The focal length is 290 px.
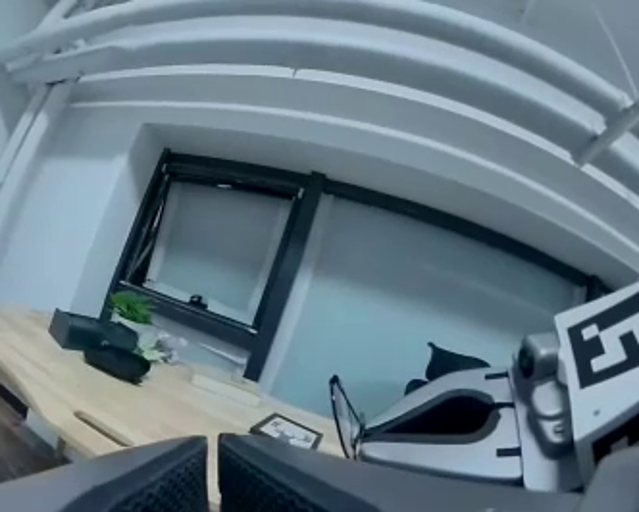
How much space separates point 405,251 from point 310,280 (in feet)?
1.65

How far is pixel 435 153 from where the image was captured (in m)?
1.30

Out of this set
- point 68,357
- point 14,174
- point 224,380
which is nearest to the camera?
point 68,357

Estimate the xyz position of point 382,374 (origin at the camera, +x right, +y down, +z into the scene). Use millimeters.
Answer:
(328, 562, 1401)

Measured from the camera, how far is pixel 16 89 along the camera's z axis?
1.13 metres

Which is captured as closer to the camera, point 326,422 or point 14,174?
point 326,422

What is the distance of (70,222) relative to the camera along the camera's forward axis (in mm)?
1153

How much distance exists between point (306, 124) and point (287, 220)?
0.48m

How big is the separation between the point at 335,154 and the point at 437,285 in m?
0.80

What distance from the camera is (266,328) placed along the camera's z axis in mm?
1314

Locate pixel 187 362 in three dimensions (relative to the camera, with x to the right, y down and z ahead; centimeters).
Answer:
(-47.8, 40.2, 95.6)

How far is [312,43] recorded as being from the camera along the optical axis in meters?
1.02

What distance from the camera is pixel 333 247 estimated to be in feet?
5.05

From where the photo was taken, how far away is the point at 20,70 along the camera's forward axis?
104.1 cm

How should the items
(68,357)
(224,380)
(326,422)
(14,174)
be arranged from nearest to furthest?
(68,357) < (224,380) < (326,422) < (14,174)

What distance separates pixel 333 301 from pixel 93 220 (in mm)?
1292

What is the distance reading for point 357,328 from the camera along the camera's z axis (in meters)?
1.45

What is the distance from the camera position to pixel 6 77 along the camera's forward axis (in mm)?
1036

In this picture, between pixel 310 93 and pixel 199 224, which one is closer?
pixel 310 93

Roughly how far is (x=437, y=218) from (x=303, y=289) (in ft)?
2.55

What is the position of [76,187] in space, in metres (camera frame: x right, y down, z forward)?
(-1.276, -0.436, 1.210)

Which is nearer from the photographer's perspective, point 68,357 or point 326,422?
point 68,357

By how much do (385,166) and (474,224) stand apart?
1.971ft
